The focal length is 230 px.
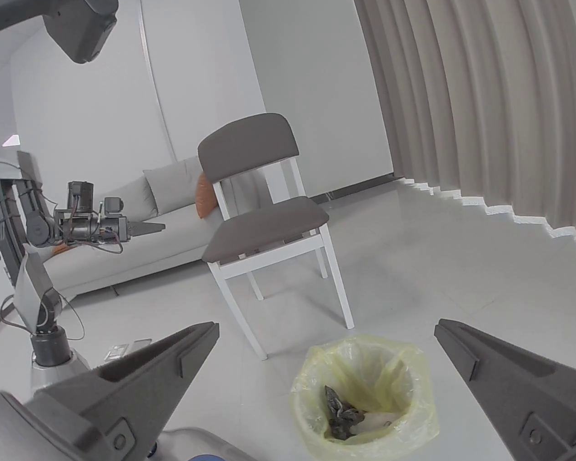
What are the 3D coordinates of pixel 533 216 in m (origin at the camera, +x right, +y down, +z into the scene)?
(1.266, -0.041, 0.825)

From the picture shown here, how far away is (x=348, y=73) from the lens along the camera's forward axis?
6.193 ft

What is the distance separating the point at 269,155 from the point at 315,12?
6.365 feet

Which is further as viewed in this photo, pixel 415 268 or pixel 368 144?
pixel 368 144

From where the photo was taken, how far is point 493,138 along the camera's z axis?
921mm

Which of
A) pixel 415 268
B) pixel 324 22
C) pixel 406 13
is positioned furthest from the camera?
pixel 324 22

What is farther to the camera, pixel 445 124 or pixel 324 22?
pixel 324 22

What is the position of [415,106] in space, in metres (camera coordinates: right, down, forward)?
(0.996, -0.981, 1.543)

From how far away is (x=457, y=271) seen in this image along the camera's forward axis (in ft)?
2.699

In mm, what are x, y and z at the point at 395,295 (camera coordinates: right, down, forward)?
(416, 261, 854)

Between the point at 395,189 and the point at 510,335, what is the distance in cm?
171.8

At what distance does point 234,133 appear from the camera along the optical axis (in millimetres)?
892

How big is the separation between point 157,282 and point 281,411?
57.48 inches

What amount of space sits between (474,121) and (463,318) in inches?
46.55

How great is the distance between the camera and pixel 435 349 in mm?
581

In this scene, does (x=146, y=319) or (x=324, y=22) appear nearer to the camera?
(x=146, y=319)

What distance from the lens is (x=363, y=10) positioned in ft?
5.260

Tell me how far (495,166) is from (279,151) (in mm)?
1196

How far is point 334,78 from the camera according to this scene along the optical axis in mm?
1903

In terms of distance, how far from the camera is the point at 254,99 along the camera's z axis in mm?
1333

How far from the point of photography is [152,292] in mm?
1547

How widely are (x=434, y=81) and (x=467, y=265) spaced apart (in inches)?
49.02

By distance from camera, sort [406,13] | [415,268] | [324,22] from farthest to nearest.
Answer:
[324,22], [406,13], [415,268]
